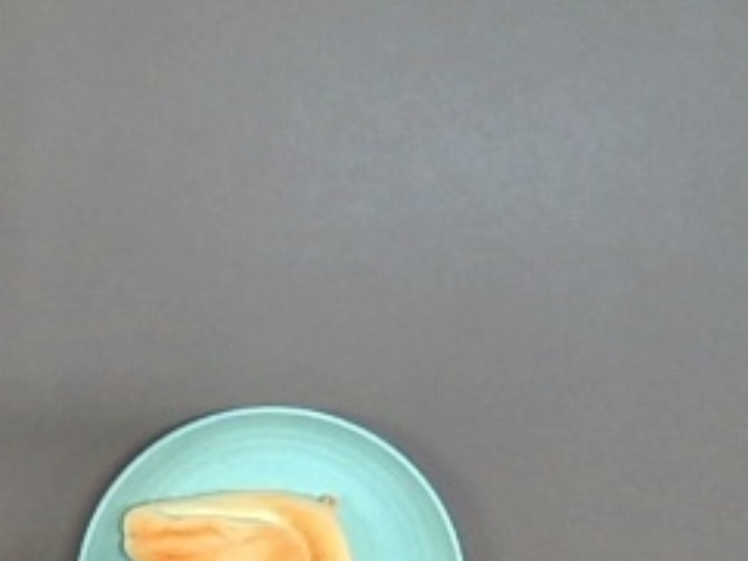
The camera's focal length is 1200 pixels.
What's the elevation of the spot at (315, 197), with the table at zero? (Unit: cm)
~0.0 centimetres.
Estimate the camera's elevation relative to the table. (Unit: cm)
~61.6 centimetres.
